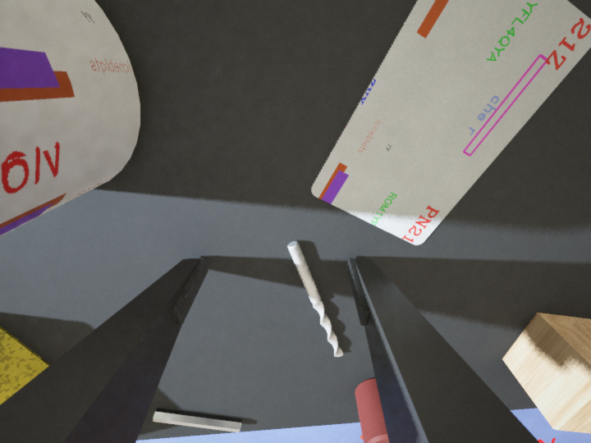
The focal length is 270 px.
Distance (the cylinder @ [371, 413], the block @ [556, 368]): 8.7 cm.
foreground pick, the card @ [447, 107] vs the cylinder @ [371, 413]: The card.
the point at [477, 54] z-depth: 8.4 cm.
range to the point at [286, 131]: 9.6 cm.
